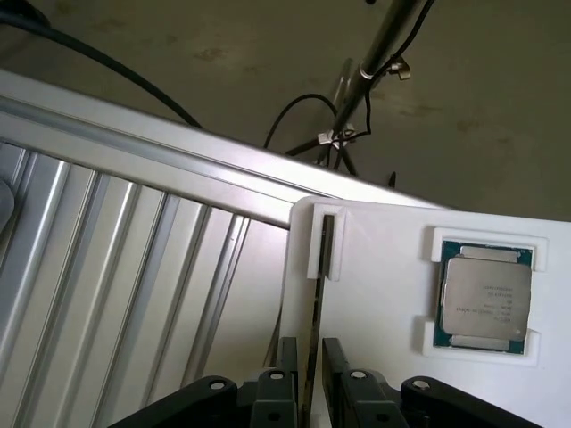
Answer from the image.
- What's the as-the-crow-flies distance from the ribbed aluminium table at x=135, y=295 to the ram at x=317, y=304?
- 9.9 cm
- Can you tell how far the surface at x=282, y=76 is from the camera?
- 107.6 cm
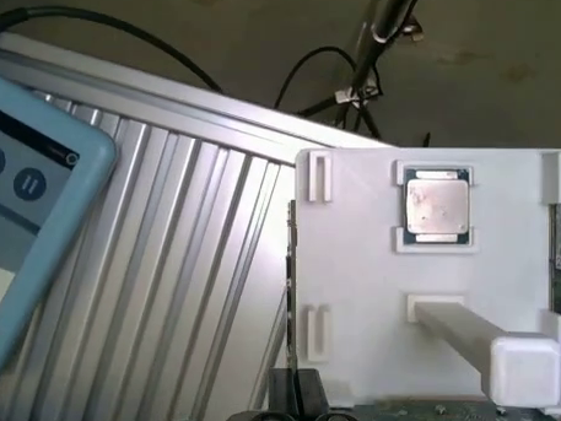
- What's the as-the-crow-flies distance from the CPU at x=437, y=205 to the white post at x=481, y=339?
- 12.7 cm
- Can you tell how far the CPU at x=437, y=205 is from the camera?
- 33.9 cm
